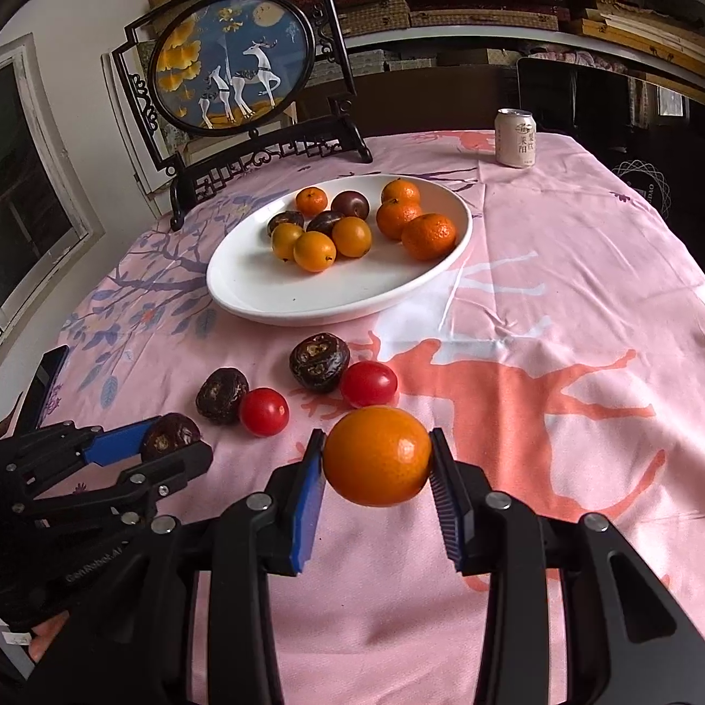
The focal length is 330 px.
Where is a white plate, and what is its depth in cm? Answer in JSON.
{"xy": [262, 287], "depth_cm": 29.6}
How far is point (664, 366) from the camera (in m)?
0.17
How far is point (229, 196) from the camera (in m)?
0.53
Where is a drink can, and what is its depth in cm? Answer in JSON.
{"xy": [515, 126], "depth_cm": 37.4}
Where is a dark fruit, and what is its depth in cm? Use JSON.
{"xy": [217, 402], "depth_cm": 20.2}
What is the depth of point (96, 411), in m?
0.24
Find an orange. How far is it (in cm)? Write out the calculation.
Pixel: (377, 449)
Opposite edges: (322, 456), (429, 456)
Span in the image = 429 - 322 = 107 px
Real span ~ 3.4 cm
Depth = focal length * real span / span in the image = 330 * 3.4 / 107 = 10.5 cm
